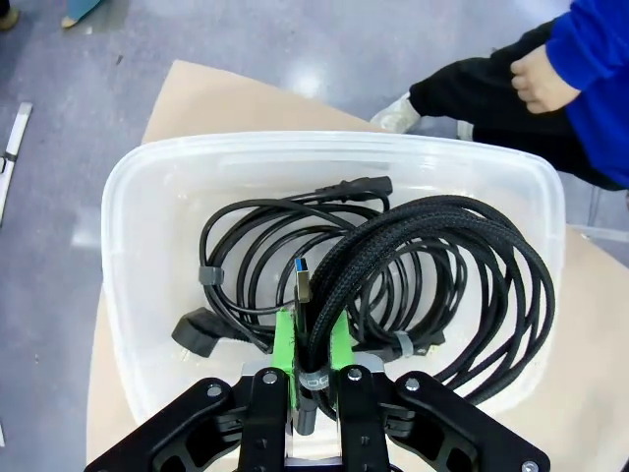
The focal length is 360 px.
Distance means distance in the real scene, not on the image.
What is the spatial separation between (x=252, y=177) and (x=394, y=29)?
4.074ft

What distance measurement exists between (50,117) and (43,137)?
78 mm

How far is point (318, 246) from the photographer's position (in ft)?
1.014

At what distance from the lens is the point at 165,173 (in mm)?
229

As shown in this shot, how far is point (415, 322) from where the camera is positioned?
0.339 m

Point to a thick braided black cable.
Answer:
(393,229)

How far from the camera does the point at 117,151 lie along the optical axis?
108.1 cm

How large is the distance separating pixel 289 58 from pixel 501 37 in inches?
38.61

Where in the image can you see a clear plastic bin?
(147, 187)

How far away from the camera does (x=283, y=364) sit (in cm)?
11.4

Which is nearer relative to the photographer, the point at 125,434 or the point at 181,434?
the point at 181,434

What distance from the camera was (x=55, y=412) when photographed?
3.728ft

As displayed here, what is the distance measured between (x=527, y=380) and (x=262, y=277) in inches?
9.92

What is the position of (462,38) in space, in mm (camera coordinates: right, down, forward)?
(622, -851, 1230)

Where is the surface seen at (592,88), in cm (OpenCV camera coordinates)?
(39.6, -21.8, 36.0)

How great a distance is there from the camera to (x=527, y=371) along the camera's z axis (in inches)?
10.21

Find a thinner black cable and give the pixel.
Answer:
(250,260)

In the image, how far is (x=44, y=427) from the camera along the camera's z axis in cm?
113.1

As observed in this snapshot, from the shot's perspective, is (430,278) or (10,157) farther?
(10,157)

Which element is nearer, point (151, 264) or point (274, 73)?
point (151, 264)
